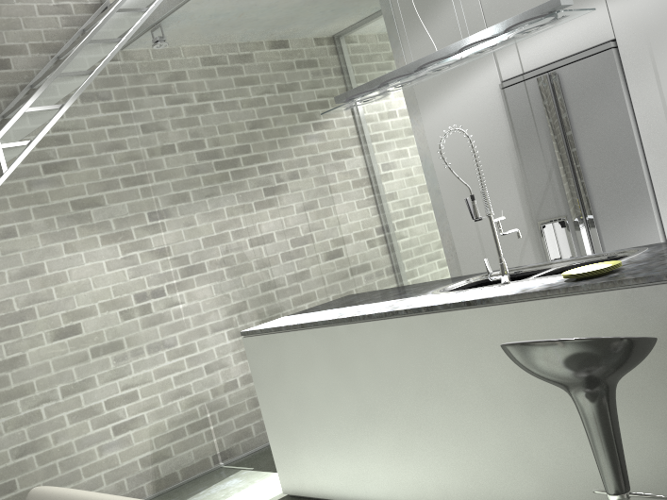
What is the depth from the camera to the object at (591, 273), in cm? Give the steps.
Opposite edges: (563, 277), (621, 264)
Physical size parallel to the image plane ≈ 23.1 cm
Apparent size = √((621 − 563)² + (277 − 264)²) = 59 px
Focal length ≈ 840 px
Distance = focal length × physical size / apparent size = 840 × 23.1 / 59 = 328.9 cm
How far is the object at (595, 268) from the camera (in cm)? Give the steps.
Opposite edges: (562, 276), (621, 263)
Physical size parallel to the image plane ≈ 23.4 cm
Apparent size = √((621 − 562)² + (276 − 263)²) = 60 px
Distance = focal length × physical size / apparent size = 840 × 23.4 / 60 = 327.6 cm
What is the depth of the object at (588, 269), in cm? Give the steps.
Opposite edges: (562, 277), (621, 264)
Physical size parallel to the image plane ≈ 23.2 cm
Apparent size = √((621 − 562)² + (277 − 264)²) = 60 px
Distance = focal length × physical size / apparent size = 840 × 23.2 / 60 = 324.8 cm
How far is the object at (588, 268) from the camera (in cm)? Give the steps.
Opposite edges: (562, 275), (621, 264)
Physical size parallel to the image plane ≈ 23.3 cm
Apparent size = √((621 − 562)² + (275 − 264)²) = 60 px
Distance = focal length × physical size / apparent size = 840 × 23.3 / 60 = 326.2 cm
